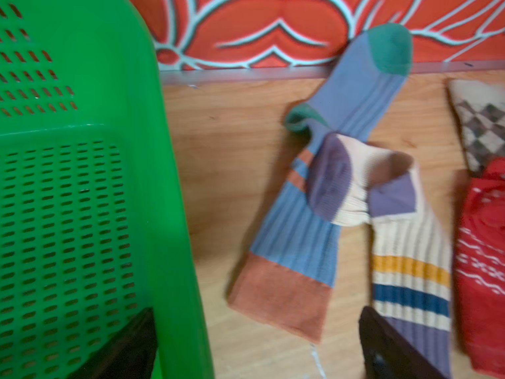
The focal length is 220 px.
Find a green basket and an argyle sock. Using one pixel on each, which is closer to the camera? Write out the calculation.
Green basket: at (62, 238), depth ≈ 14.2 cm
Argyle sock: at (479, 100), depth ≈ 27.0 cm
Compare the depths: 14.2 < 27.0
Closer: green basket
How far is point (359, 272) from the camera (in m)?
0.188
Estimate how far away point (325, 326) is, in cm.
17.0
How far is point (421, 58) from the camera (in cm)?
29.7
